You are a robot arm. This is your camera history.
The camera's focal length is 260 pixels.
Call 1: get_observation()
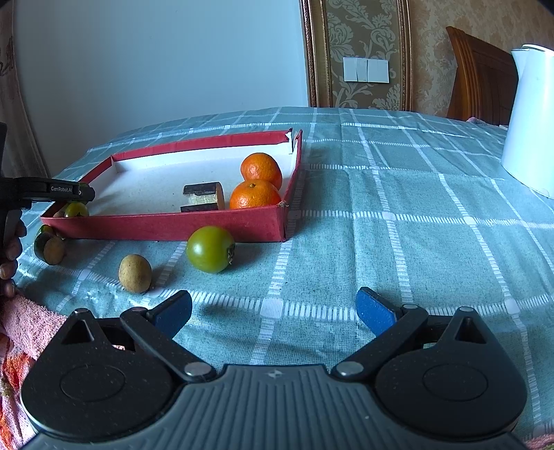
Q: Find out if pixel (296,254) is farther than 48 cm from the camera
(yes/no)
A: No
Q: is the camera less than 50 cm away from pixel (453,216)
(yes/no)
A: Yes
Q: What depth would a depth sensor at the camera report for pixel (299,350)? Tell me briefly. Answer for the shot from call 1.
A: Somewhere near 13.4 cm.
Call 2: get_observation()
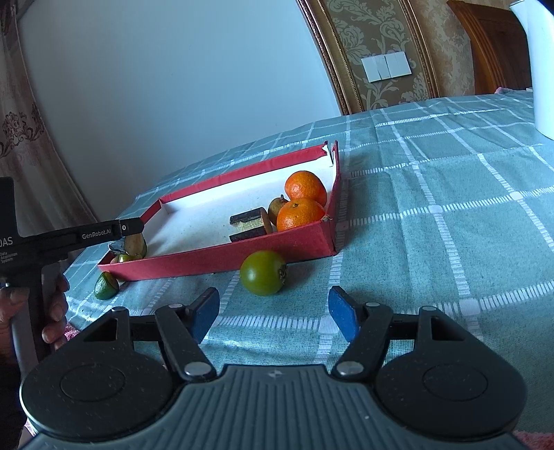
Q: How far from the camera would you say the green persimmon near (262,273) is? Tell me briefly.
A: Roughly 17.8 cm.
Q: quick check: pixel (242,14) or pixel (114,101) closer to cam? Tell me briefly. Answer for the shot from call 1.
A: Pixel (242,14), by the look of it.
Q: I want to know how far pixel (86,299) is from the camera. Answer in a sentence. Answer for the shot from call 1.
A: It's roughly 17.1 cm from the lens.
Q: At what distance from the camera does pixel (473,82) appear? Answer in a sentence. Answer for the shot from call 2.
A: The depth is 70.3 cm.
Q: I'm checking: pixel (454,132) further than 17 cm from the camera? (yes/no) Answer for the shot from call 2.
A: Yes
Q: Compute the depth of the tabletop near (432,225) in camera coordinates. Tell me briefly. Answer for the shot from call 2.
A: Somewhere near 18.2 cm.
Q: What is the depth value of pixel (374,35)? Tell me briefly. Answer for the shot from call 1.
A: About 65.2 cm.
